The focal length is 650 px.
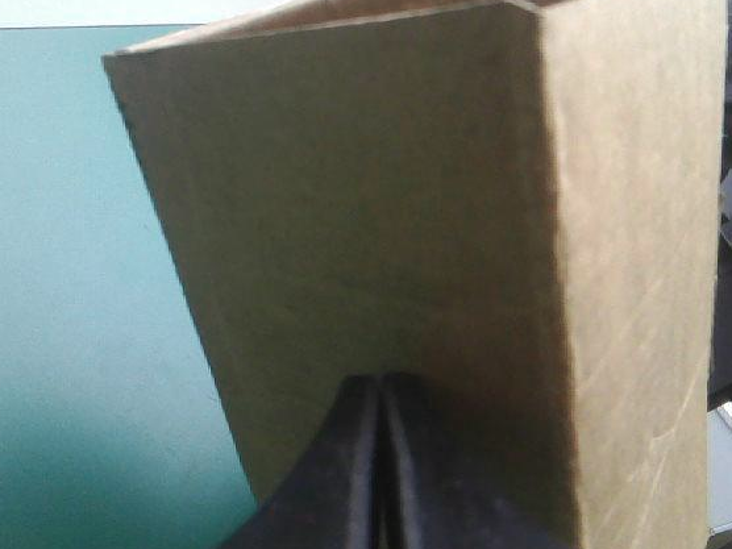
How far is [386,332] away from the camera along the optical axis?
0.118 meters

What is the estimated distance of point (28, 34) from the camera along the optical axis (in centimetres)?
58.3

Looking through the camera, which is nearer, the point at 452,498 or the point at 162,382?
the point at 452,498

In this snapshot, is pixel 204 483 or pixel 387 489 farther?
pixel 204 483

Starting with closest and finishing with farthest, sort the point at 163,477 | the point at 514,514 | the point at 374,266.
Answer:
1. the point at 514,514
2. the point at 374,266
3. the point at 163,477

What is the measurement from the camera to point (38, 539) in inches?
14.91

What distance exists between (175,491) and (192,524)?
24mm

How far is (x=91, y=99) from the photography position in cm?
59.2

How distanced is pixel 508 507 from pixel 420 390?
0.035m

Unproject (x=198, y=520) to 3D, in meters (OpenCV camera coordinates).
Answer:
(-0.112, 0.165, 0.447)

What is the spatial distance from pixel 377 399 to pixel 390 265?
2.2 centimetres

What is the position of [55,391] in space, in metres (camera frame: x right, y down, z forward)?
(-0.200, 0.075, 0.429)

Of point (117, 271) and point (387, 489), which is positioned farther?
point (117, 271)

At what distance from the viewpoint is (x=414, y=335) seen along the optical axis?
0.114 m

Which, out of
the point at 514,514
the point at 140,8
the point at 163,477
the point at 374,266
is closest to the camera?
the point at 514,514

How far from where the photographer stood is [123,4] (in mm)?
703

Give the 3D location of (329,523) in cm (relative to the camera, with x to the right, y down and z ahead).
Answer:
(-0.4, 2.7, 7.3)

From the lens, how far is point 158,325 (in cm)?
51.0

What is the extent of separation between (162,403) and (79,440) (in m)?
0.065

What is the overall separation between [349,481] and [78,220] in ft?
1.600

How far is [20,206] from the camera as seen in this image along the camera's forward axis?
485 mm

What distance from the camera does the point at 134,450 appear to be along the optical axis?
443mm
